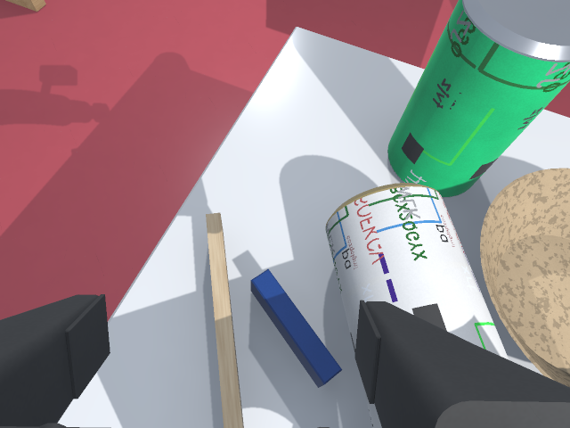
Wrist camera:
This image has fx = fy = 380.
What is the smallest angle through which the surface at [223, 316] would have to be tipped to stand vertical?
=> 90 deg
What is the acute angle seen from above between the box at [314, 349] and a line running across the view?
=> 54 deg
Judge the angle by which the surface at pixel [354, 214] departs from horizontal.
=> 47 deg
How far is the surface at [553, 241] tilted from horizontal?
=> 0 deg
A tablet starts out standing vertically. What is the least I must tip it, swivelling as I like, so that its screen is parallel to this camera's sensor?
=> 61 deg
